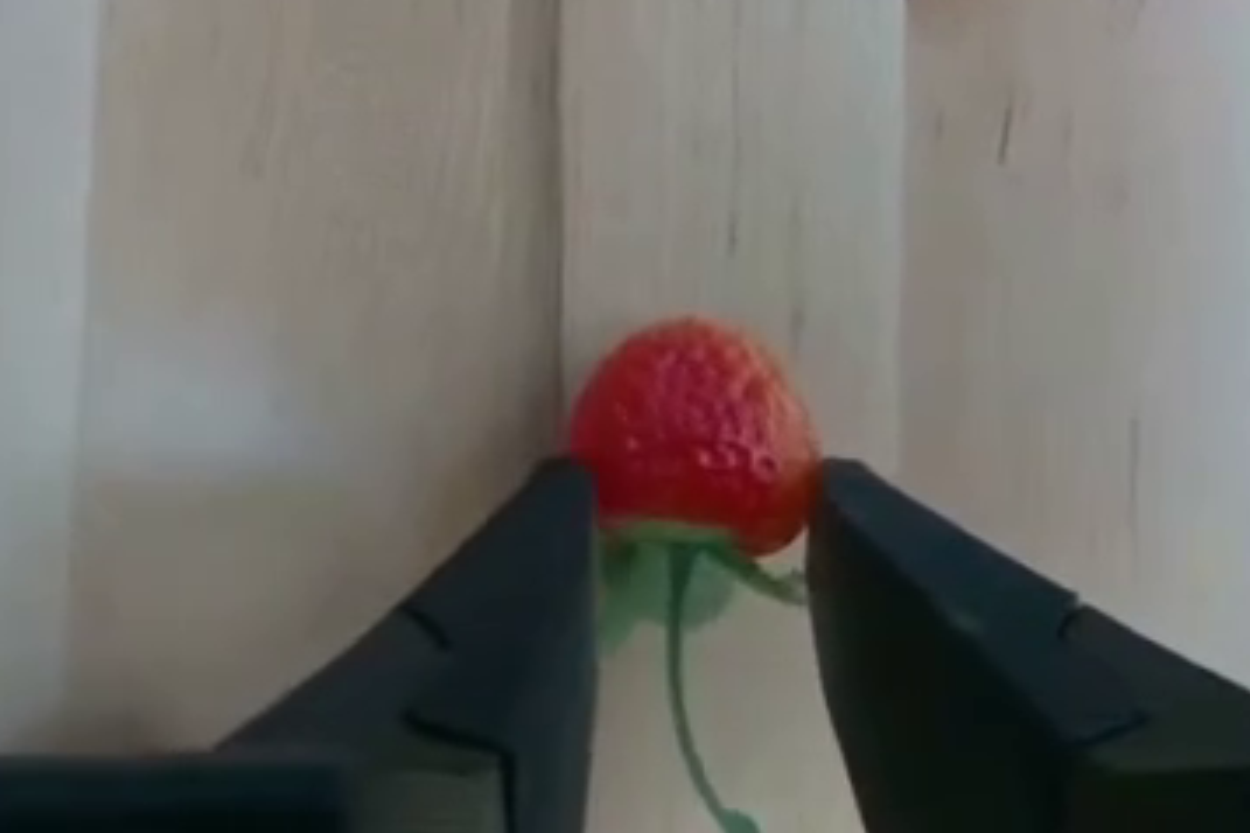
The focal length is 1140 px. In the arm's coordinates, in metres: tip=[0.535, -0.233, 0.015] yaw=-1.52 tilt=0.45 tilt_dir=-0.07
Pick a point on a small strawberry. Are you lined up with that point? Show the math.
Small strawberry: pixel (691, 442)
Going straight down, the gripper lands at: (733, 504)
Offset right in the picture ≈ -0.004 m
Offset up in the picture ≈ 0.006 m
Picture right, in the arm's axes = (cos(yaw), sin(yaw)) = (cos(-1.52), sin(-1.52)) = (0.051, -0.999)
Picture up, in the arm's axes = (-sin(yaw), cos(yaw)) = (0.999, 0.051)
Move = offset right × picture right + offset up × picture up = -0.004 × (0.051, -0.999) + 0.006 × (0.999, 0.051) = (0.006, 0.004) m
Target = tip + move = (0.535, -0.233) + (0.006, 0.004) = (0.541, -0.229) m
Length of the move = √(0.006² + 0.004²) = 0.007 m
Lined up (within 0.02 m)? 0.007 < 0.02, so yes
